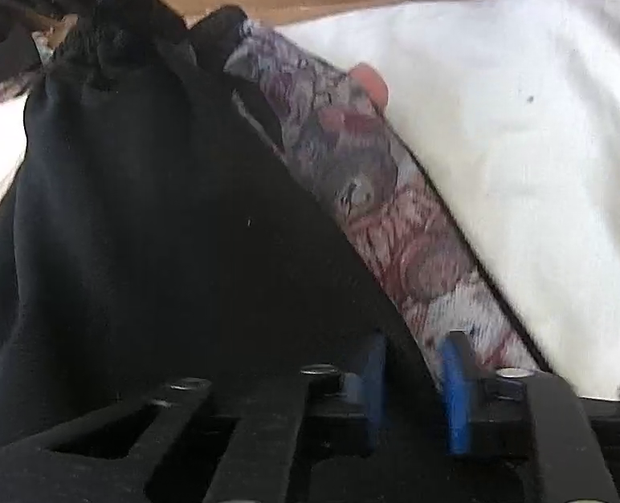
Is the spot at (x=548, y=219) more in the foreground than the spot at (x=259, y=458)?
no

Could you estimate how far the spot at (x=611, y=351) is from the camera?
16.0 cm

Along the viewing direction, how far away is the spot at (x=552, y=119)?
22.0 cm

